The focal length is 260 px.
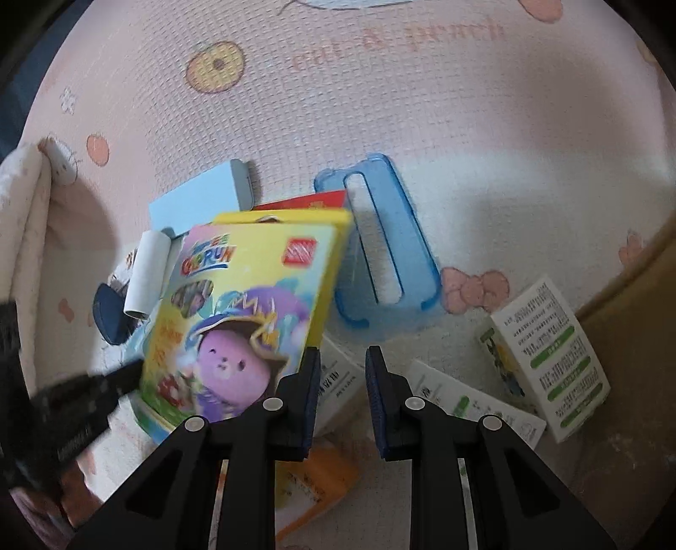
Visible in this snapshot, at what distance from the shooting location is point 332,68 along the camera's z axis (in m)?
0.17

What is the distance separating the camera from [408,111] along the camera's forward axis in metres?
0.19

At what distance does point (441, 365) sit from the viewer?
0.511ft

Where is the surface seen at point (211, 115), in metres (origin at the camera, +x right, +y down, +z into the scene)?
(-0.133, -0.172, 0.205)

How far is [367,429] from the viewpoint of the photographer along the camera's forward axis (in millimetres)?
152

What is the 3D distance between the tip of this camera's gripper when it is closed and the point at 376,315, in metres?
0.06

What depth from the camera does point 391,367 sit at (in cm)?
16.8

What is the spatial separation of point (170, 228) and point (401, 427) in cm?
32.4

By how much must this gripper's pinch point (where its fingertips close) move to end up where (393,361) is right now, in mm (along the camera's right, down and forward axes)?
(35, 17, 40)

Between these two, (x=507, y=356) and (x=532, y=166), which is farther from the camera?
(x=532, y=166)

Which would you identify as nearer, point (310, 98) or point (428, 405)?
point (428, 405)

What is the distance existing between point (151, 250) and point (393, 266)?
27.5cm

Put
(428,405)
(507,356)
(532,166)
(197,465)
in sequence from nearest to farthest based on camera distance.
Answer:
(197,465) → (428,405) → (507,356) → (532,166)

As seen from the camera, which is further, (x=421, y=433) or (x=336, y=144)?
(x=336, y=144)

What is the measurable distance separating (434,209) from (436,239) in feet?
0.09

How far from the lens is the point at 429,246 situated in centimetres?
19.0

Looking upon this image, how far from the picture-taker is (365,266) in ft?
0.66

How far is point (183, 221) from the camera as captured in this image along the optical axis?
0.26 meters

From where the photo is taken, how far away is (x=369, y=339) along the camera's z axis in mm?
180

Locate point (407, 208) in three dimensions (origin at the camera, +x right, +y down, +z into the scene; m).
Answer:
(0.057, -0.061, 0.207)

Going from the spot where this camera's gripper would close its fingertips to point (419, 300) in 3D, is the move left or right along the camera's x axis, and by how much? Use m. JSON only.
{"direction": "right", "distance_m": 0.055}

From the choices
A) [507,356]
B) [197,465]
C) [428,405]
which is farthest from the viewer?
[507,356]

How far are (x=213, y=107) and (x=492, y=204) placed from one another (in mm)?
282

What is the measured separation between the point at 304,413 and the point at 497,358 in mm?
121

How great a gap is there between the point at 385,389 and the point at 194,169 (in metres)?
0.29

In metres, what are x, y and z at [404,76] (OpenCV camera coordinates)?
(0.057, -0.180, 0.171)

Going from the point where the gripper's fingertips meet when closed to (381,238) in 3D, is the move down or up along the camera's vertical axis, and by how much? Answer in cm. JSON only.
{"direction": "up", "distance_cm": 7.1}
